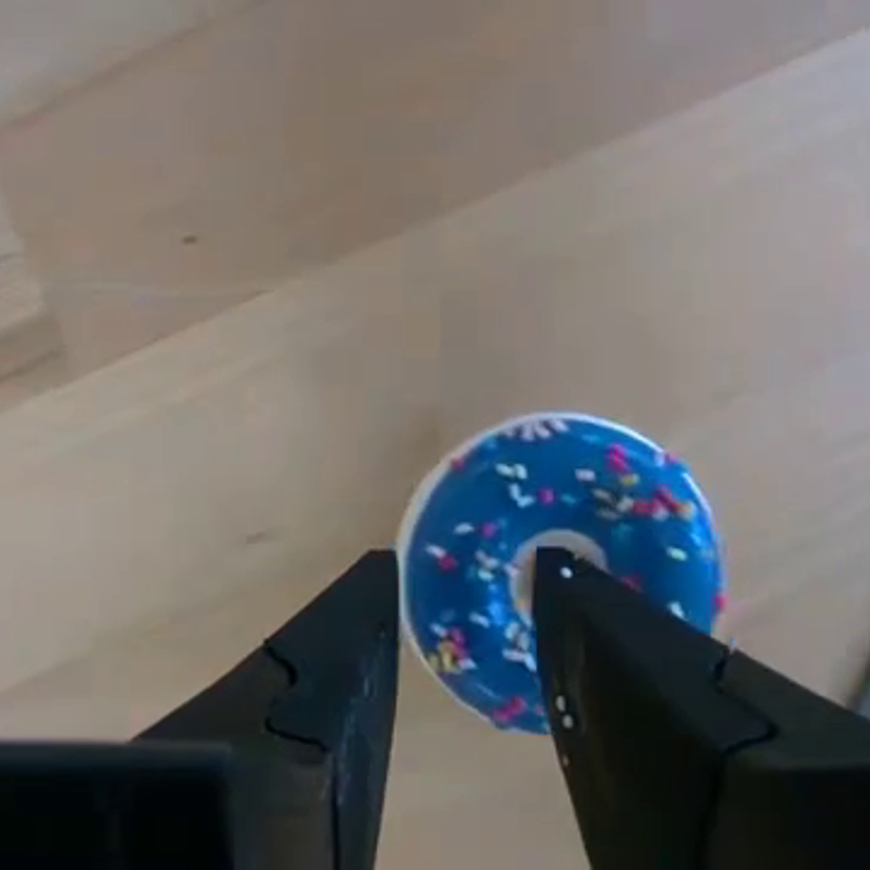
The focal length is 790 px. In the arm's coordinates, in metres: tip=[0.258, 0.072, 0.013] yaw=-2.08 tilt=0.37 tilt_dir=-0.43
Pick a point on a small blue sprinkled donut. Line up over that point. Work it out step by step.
Small blue sprinkled donut: pixel (634, 523)
Spot straight below the gripper: (441, 579)
Gap right in the image ~ 0.026 m
Gap up in the image ~ 0.009 m
Image right, in the arm's axes = (cos(yaw), sin(yaw)) = (cos(-2.08), sin(-2.08)) = (-0.487, -0.873)
Image up, in the arm's axes = (-sin(yaw), cos(yaw)) = (0.873, -0.487)
Move = gap right * image right + gap up * image up = 0.026 * (-0.487, -0.873) + 0.009 * (0.873, -0.487) = (-0.005, -0.027) m
Target = tip + move = (0.258, 0.072) + (-0.005, -0.027) = (0.253, 0.045) m
Length of the move = sqrt((-0.005)**2 + (-0.027)**2) = 0.027 m
Lined up already (within 0.02 m)? 0.027 >= 0.02, so no
